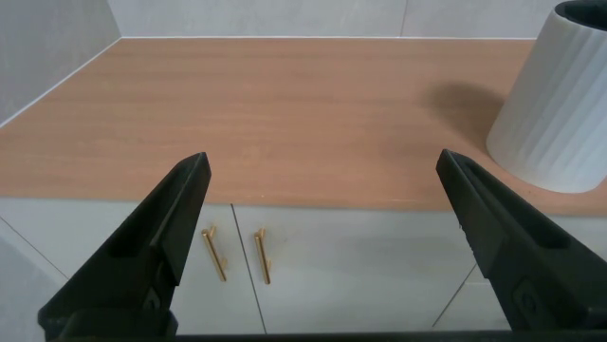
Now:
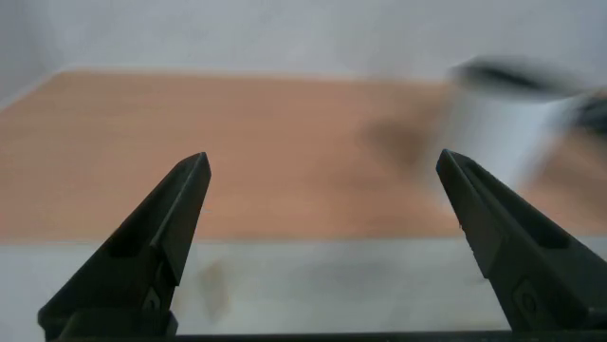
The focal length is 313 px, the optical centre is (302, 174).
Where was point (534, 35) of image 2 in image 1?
out of view
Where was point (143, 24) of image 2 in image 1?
out of view
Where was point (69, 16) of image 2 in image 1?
out of view
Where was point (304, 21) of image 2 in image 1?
out of view
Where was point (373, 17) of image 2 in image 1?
out of view
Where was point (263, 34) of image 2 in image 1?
out of view
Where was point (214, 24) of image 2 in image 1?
out of view
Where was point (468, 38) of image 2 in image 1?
out of view
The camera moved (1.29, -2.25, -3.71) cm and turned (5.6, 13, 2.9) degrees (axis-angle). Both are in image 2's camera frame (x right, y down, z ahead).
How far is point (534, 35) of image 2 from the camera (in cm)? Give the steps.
In image 1: out of view, so can't triangulate
Estimated depth ≈ 74.0 cm
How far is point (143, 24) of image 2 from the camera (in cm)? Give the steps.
In image 1: out of view, so can't triangulate
Estimated depth ≈ 81.0 cm
